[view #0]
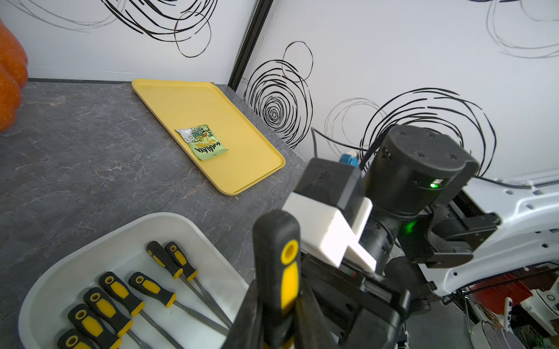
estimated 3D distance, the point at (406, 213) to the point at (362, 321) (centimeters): 9
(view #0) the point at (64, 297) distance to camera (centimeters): 21
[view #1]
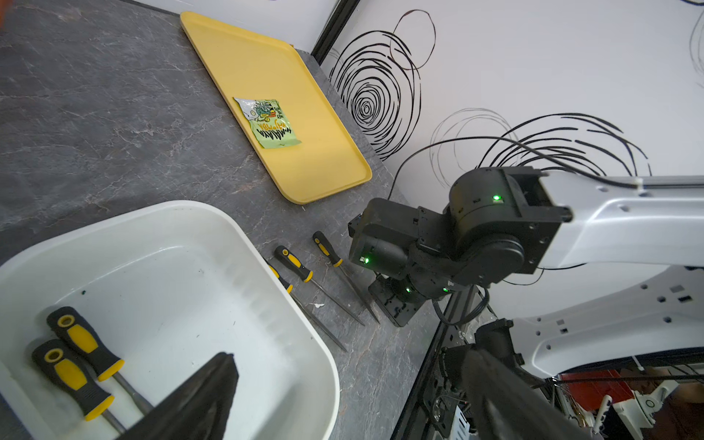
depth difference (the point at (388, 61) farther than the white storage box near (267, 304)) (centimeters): 39
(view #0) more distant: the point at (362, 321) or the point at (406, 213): point at (406, 213)
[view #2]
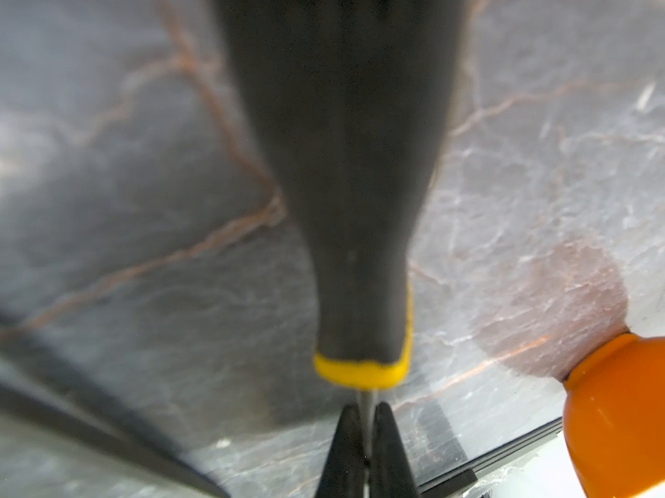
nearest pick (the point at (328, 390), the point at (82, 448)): point at (82, 448)
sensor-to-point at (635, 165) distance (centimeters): 7
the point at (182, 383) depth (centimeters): 6
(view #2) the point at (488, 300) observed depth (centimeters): 8
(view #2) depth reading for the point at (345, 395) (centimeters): 9
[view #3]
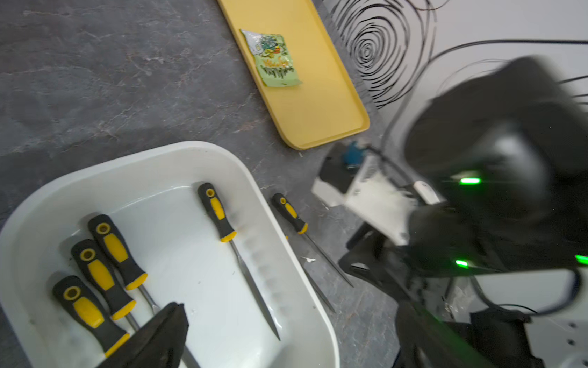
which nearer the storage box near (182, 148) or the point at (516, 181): point at (516, 181)
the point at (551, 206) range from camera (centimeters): 11
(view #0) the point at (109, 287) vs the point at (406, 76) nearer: point at (109, 287)
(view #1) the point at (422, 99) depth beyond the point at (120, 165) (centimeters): 37
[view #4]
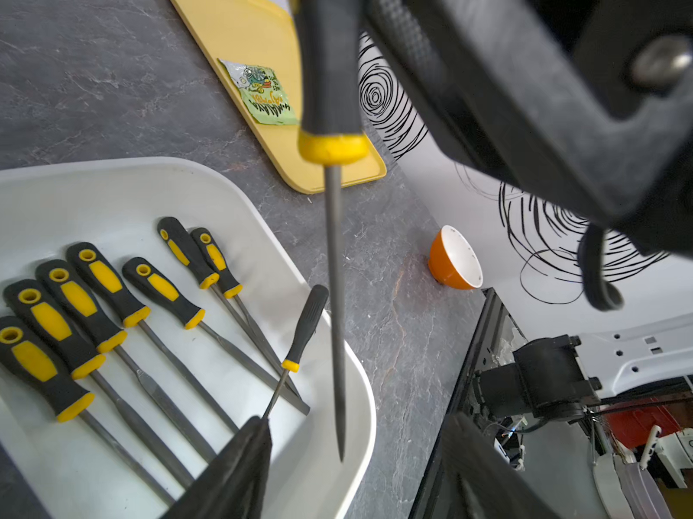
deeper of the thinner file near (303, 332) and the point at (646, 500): point at (646, 500)
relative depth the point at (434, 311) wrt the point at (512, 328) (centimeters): -16
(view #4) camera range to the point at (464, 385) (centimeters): 43
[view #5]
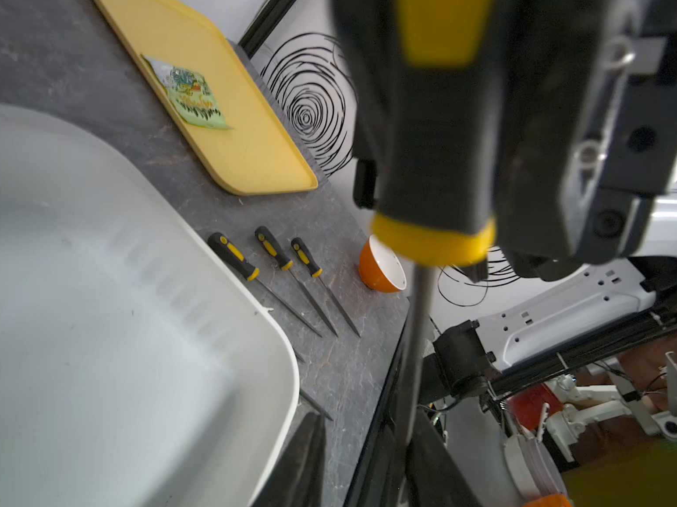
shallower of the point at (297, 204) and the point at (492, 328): point at (492, 328)
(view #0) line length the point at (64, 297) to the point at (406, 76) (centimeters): 78
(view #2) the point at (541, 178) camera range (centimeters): 6
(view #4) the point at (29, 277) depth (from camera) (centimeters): 18
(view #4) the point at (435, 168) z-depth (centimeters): 68
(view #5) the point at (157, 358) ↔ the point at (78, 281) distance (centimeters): 7
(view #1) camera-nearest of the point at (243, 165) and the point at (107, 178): point at (107, 178)
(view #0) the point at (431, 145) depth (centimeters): 15
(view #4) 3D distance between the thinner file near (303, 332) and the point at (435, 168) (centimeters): 59
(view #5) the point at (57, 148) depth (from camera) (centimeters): 20
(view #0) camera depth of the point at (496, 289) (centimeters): 65
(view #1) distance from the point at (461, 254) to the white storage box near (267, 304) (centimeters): 20
